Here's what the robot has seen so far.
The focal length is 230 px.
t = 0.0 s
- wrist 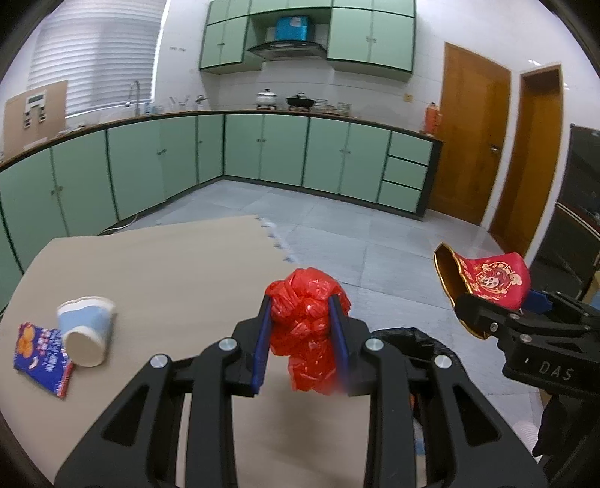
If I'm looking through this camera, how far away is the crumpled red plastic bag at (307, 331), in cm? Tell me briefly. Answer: That's 10.3 cm.
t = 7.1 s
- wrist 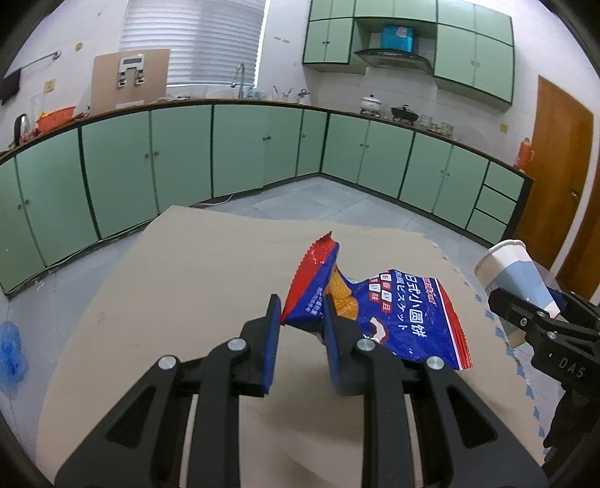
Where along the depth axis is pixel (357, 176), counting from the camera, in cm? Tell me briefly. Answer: Roughly 221.8 cm.
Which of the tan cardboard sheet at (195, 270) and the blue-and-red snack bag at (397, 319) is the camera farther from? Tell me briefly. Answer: The tan cardboard sheet is further.
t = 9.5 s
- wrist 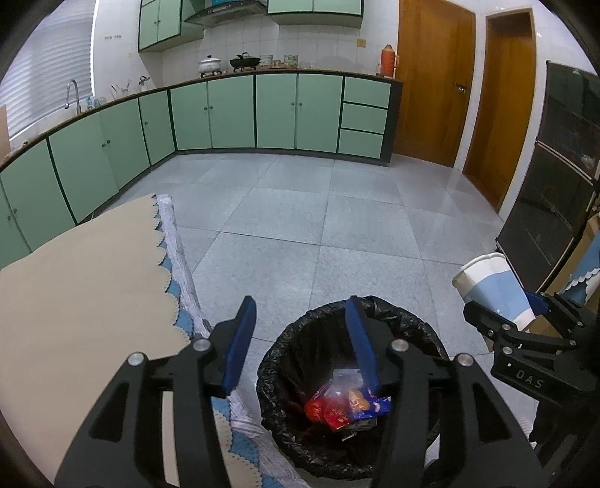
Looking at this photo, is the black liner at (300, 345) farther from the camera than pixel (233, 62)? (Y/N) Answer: N.
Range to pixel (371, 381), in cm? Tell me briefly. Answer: Close to 6.8 cm.
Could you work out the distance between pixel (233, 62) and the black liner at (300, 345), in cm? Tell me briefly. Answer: I get 227.1 cm.
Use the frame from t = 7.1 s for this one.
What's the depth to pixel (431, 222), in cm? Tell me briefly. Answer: About 185.1 cm.
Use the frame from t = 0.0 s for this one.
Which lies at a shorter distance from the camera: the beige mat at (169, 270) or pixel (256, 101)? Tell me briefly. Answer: the beige mat at (169, 270)
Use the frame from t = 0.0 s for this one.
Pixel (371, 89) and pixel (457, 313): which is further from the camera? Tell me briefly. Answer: I think pixel (371, 89).
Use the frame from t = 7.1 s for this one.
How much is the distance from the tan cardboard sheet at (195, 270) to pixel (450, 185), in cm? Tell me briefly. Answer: Around 205.9 cm.
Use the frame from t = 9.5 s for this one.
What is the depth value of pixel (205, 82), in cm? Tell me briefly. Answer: Looks like 152.4 cm.
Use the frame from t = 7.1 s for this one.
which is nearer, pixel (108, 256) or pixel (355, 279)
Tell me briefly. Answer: Pixel (355, 279), by the look of it.
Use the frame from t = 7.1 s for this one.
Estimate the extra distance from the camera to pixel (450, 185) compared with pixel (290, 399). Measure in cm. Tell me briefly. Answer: Something like 149.7 cm.
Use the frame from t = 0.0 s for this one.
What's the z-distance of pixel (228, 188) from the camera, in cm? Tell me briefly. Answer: The depth is 213.1 cm.
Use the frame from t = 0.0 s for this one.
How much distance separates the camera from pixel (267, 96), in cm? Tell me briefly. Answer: Around 199.6 cm.
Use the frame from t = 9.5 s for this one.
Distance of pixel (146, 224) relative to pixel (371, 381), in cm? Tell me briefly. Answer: 29.1 cm or so.
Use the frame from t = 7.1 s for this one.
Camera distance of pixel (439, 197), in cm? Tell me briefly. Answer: Depth: 176.8 cm.
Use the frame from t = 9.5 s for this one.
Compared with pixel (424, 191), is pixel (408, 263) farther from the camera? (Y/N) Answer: N.
